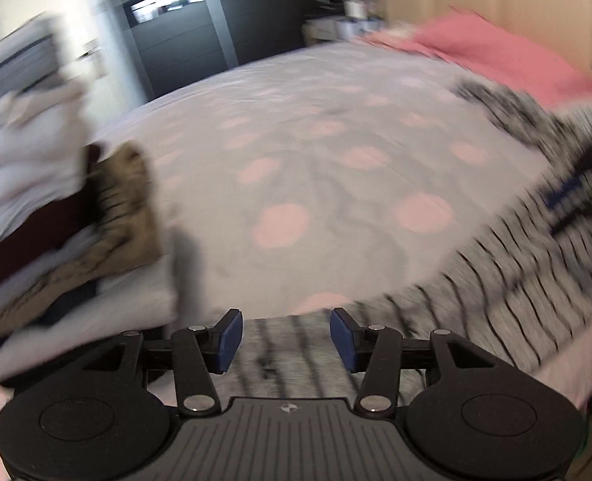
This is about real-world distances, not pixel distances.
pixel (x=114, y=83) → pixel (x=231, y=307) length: 2.40 m
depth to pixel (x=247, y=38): 2.01 m
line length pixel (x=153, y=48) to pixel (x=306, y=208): 2.35 m
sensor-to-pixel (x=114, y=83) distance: 1.80 m
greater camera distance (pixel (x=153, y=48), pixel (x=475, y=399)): Pixel (x=153, y=48)
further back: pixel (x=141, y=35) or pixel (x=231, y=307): Pixel (x=141, y=35)
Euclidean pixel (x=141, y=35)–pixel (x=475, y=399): 2.64 m
